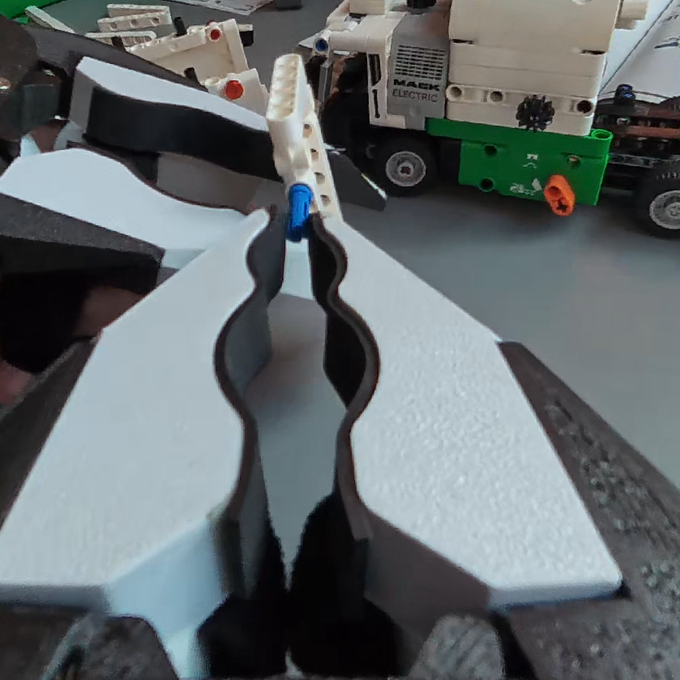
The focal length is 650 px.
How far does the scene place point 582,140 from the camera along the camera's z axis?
0.249m

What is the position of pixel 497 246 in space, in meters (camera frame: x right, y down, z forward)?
(0.063, -0.041, 0.273)

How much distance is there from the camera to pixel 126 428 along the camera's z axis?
81 mm

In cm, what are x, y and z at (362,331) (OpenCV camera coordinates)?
(0.3, -0.2, 9.8)

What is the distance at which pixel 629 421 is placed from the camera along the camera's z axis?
21.2 cm

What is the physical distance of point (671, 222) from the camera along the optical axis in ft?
0.864

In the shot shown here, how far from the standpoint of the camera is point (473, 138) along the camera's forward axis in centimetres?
26.6

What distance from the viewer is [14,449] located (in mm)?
78

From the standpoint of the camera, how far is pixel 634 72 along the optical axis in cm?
33.8

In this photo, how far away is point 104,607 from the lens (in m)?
0.064

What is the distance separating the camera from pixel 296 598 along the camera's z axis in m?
0.177
